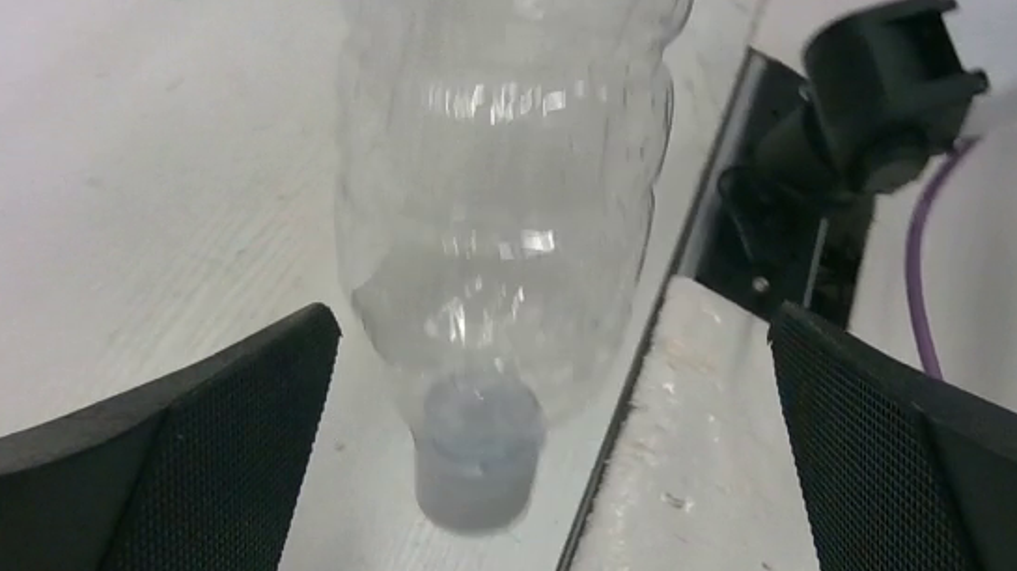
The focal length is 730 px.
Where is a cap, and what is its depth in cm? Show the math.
Location: (476, 458)
Edges: (478, 370), (478, 530)
Size in pixels = 530 - 370 = 160 px
True size: about 7.3 cm
Depth = focal length * true size / size in pixels = 730 * 7.3 / 160 = 33.3 cm
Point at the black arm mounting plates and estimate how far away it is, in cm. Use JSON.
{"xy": [779, 222], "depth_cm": 46.4}
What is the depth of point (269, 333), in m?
0.13
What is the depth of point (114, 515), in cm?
8.3
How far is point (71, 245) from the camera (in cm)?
30.6
